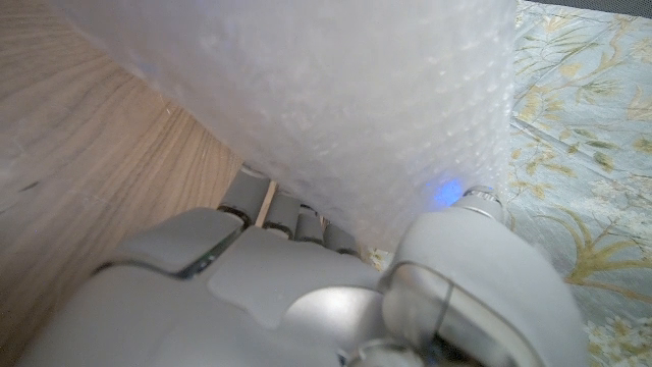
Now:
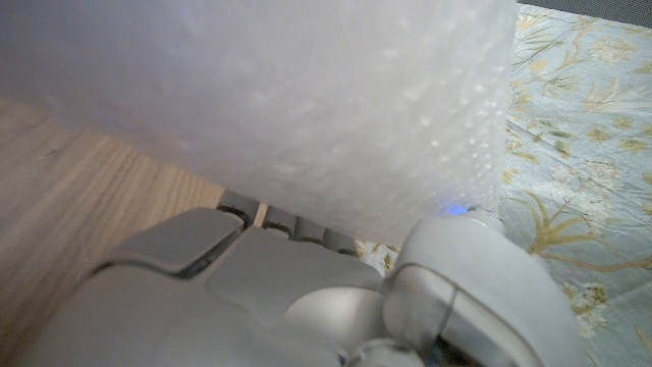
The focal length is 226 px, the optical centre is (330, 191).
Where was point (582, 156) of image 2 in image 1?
[628, 169]
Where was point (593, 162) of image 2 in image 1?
[642, 177]
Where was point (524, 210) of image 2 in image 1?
[560, 230]
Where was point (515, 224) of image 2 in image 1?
[551, 246]
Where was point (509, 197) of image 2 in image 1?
[543, 214]
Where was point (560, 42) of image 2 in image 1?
[595, 43]
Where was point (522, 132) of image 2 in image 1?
[554, 141]
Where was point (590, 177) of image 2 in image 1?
[639, 194]
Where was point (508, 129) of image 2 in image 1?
[538, 139]
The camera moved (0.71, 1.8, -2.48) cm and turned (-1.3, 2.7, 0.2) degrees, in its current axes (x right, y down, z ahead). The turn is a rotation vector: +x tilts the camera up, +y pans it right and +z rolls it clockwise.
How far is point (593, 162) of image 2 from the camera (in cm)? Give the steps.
Same point in image 1: (642, 177)
Lens distortion: small
Without the rotation = (642, 177) rotated by (1.3, -2.7, -0.2) degrees = (613, 172)
Shift in x = 613 − 593 = 20 px
Pixels from centre = 613 − 330 = 283 px
Depth = (focal length × move right − pixels from centre × move ahead) / shift = (226 × 0.71 − 283 × (-2.48)) / 20 = (160.46 − (-701.84)) / 20 = 862.3 / 20 = 43.1 cm
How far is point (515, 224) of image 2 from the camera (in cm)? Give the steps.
Same point in image 1: (551, 246)
Lens distortion: small
Without the rotation = (551, 246) rotated by (1.3, -2.7, -0.2) degrees = (530, 238)
Shift in x = 530 − 515 = 15 px
Pixels from centre = 530 − 330 = 200 px
Depth = (focal length × move right − pixels from centre × move ahead) / shift = (226 × 0.71 − 200 × (-2.48)) / 15 = (160.46 − (-496)) / 15 = 656.46 / 15 = 43.8 cm
